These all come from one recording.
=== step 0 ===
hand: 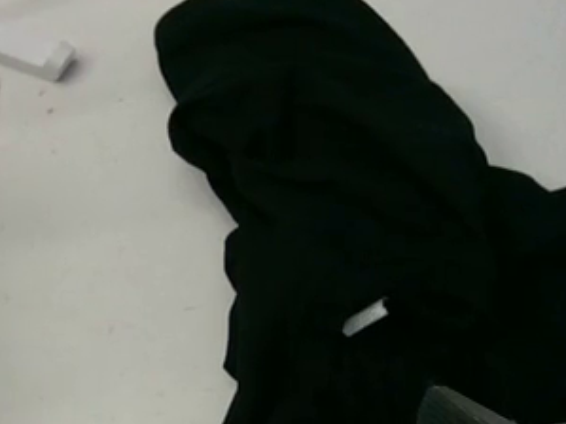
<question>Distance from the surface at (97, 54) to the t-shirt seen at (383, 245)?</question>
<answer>Best guess: 36.6 cm.</answer>
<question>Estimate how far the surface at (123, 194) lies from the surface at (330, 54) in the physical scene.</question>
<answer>19.4 cm or so.</answer>
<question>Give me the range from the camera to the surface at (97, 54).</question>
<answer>Around 68.6 cm.</answer>
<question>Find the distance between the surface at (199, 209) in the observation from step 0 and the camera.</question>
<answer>Approximately 56.9 cm.</answer>
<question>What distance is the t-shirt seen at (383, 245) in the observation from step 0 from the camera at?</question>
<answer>Maybe 45.3 cm.</answer>
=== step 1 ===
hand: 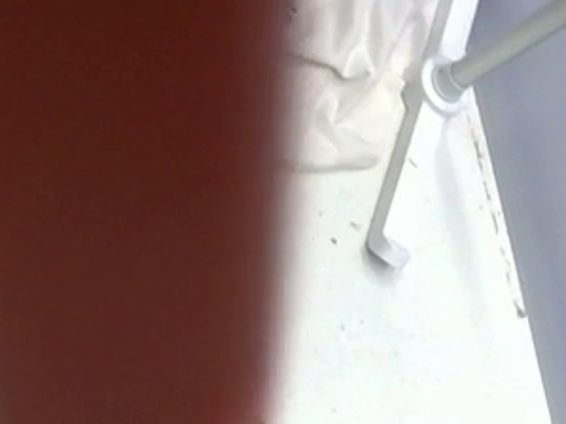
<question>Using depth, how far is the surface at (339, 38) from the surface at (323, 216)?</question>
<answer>Estimated: 15.2 cm.</answer>
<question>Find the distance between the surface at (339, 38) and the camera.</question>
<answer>About 65.0 cm.</answer>
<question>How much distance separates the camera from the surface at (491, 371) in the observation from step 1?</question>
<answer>Approximately 68.0 cm.</answer>
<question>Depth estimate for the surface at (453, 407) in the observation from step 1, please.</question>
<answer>It's about 64.4 cm away.</answer>
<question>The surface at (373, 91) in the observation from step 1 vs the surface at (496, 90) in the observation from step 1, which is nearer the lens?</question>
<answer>That would be the surface at (373, 91) in the observation from step 1.</answer>
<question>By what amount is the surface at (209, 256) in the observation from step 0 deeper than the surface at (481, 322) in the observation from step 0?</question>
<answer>The surface at (209, 256) in the observation from step 0 is 11.7 cm farther back.</answer>
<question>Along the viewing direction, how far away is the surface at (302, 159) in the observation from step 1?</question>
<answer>Estimated at 61.5 cm.</answer>
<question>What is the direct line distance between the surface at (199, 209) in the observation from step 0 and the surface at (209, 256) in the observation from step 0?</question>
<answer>Around 4.3 cm, point to point.</answer>
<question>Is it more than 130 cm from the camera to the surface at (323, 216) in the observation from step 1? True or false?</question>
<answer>False.</answer>
